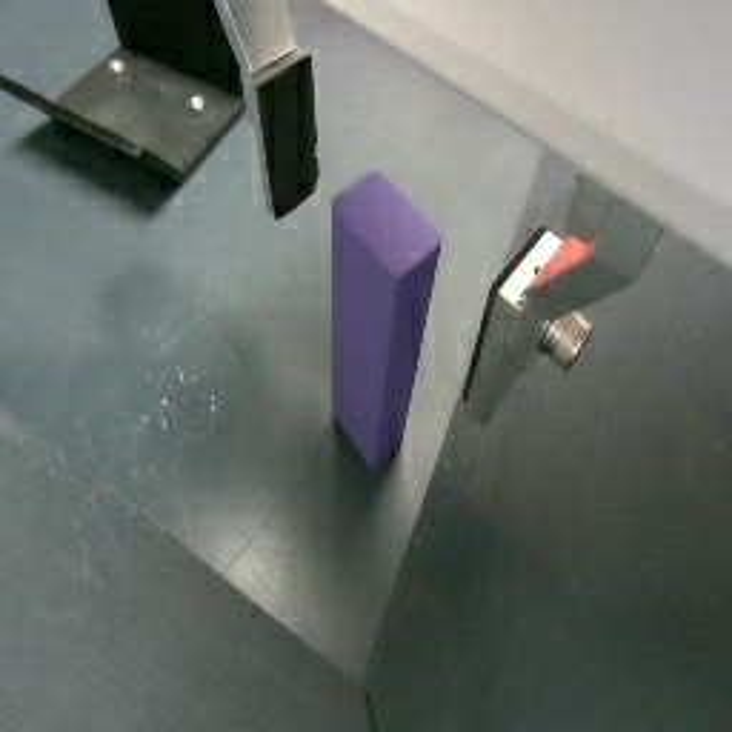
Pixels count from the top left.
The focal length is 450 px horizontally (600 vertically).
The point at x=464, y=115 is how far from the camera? around 33.9 cm
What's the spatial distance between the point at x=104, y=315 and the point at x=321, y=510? around 14.8 cm
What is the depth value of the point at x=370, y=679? around 16.8 cm
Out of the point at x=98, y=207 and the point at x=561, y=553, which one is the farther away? the point at x=98, y=207
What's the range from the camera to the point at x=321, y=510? around 20.2 cm
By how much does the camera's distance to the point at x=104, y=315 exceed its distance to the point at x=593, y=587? around 12.0 cm
